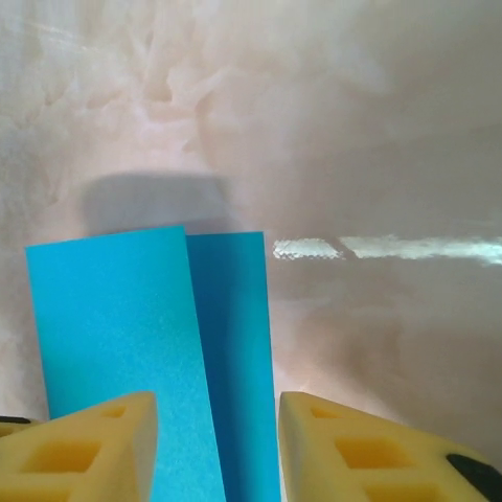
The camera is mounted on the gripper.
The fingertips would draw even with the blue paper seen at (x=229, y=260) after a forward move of 43 mm.
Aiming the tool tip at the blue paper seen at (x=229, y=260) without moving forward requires 3 mm right and 17 mm up.
